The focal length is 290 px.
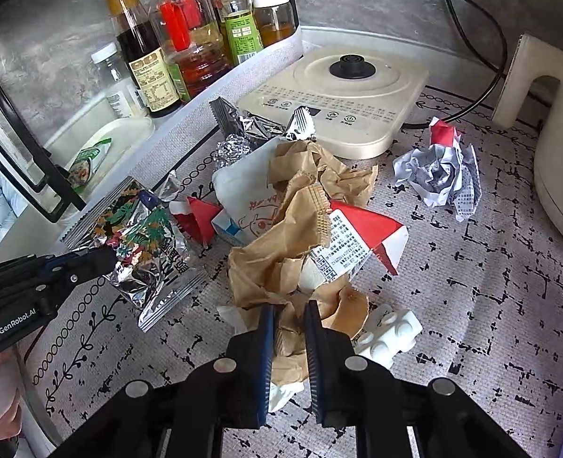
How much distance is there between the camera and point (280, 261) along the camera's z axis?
0.14m

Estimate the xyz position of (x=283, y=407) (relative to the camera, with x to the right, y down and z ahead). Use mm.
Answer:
(1, 104, 146)

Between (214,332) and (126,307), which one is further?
(126,307)

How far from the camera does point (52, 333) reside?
19.9 cm

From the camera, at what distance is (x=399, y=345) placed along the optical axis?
0.14m

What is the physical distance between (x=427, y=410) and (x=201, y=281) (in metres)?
0.18

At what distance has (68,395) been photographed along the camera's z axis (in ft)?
0.53

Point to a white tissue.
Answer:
(286, 390)

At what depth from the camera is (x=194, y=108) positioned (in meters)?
0.30

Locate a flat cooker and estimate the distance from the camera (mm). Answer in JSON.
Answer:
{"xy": [343, 101], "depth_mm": 269}

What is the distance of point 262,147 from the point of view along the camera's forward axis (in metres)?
0.22

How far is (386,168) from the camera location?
24.2cm

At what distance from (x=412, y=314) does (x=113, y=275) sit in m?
0.20

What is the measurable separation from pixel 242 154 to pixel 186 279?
107mm

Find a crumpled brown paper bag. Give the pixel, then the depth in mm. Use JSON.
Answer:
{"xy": [282, 251], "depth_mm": 137}

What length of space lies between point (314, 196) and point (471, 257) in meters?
0.13

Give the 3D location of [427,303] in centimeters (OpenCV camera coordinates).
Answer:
(9.6, 4.8, 16.9)

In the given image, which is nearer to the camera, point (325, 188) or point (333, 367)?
point (333, 367)

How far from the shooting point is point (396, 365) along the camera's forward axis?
5.92 inches

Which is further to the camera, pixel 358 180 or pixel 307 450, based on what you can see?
pixel 358 180

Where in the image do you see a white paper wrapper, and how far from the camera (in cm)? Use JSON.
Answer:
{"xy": [244, 190], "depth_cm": 21.0}
